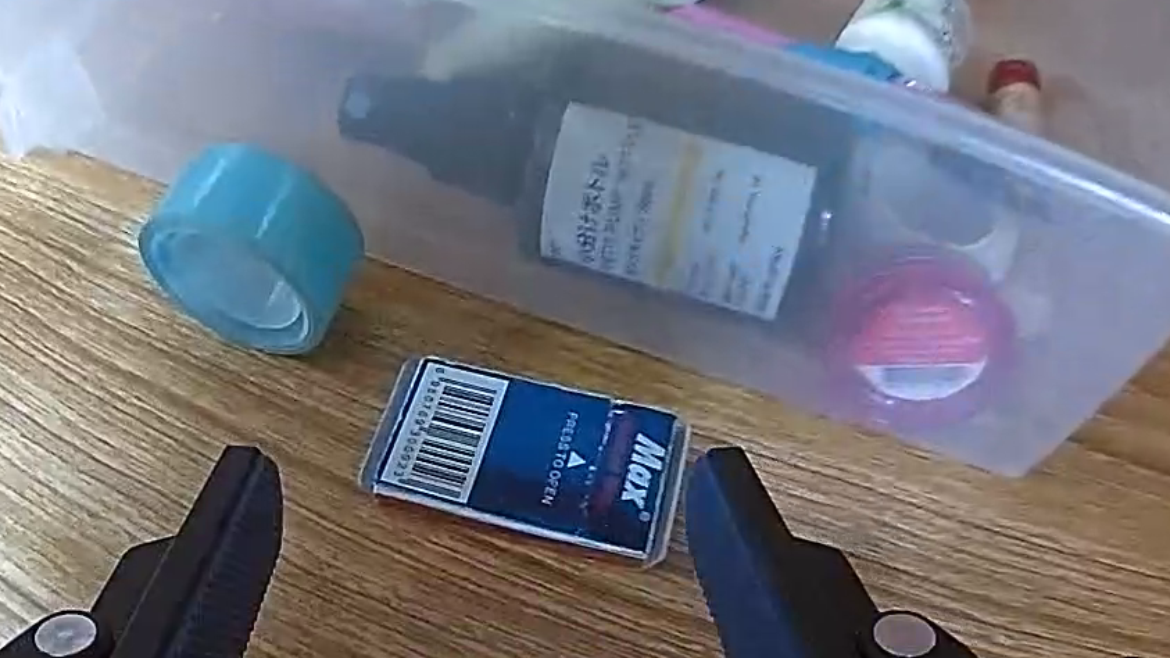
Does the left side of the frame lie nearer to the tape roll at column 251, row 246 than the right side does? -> Yes
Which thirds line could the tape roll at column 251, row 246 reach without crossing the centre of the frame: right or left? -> Left
